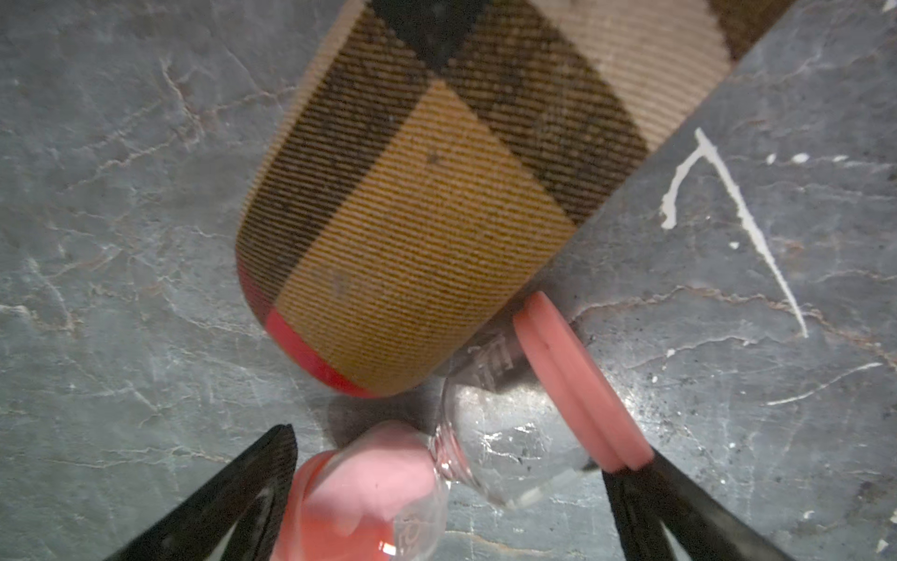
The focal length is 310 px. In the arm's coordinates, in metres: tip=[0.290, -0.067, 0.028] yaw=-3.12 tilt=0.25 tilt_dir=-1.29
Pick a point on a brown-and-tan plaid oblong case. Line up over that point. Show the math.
Brown-and-tan plaid oblong case: at (422, 208)
Spot straight below the gripper: (450, 410)
Error right in the picture ≈ -0.004 m
Error up in the picture ≈ 0.068 m
Picture right, in the arm's axes = (cos(yaw), sin(yaw)) = (cos(-3.12), sin(-3.12)) = (-1.000, -0.022)
Picture up, in the arm's axes = (-sin(yaw), cos(yaw)) = (0.022, -1.000)
Move = error right × picture right + error up × picture up = -0.004 × (-1.000, -0.022) + 0.068 × (0.022, -1.000) = (0.005, -0.068) m
Goal = tip + move = (0.290, -0.067) + (0.005, -0.068) = (0.295, -0.135) m
Distance to move = √(0.005² + (-0.068)²) = 0.068 m
Already lined up (within 0.02 m)? 0.068 ≥ 0.02, so no
